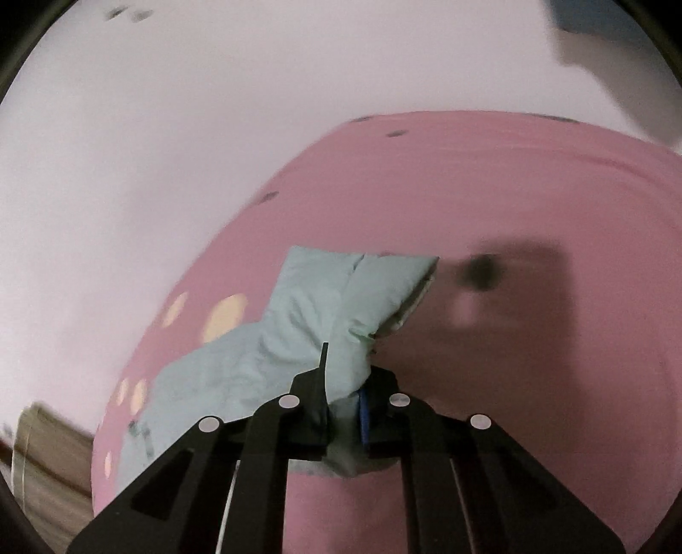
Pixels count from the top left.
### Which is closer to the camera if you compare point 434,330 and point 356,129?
point 434,330

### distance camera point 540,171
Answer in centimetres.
about 22.6 cm

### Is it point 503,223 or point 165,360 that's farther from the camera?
point 165,360

